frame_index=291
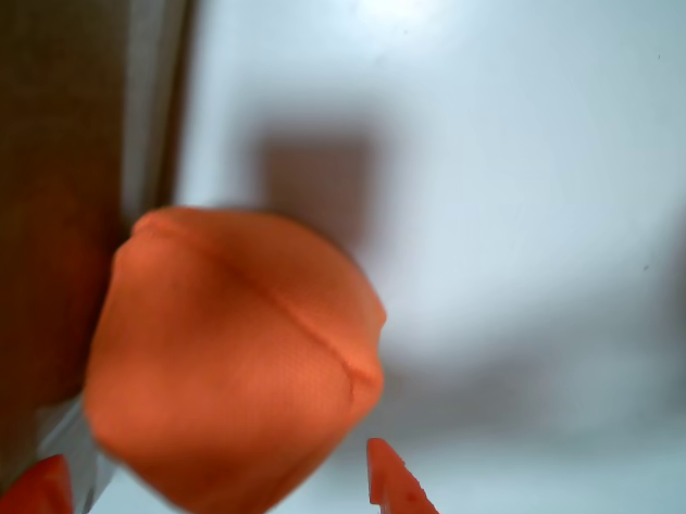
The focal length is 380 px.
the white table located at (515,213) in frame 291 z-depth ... 10 cm
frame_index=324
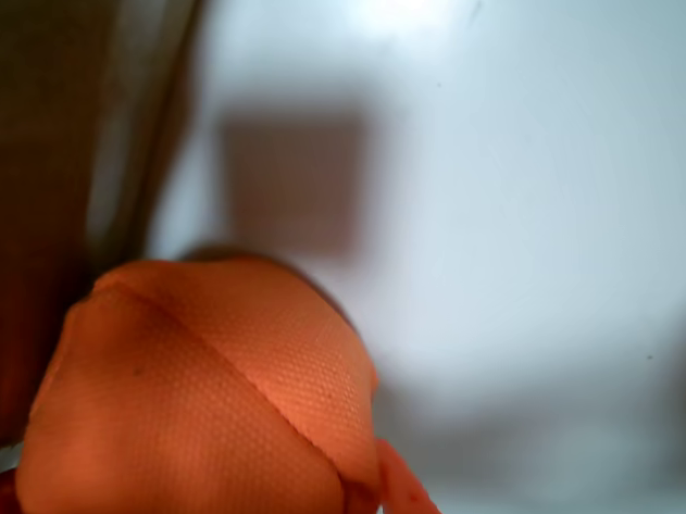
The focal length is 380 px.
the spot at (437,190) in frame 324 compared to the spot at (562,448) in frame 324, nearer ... the spot at (437,190) in frame 324
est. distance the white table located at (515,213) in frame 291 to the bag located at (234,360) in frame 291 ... 7 cm
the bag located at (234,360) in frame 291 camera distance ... 7 cm
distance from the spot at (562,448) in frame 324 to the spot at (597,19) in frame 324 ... 11 cm
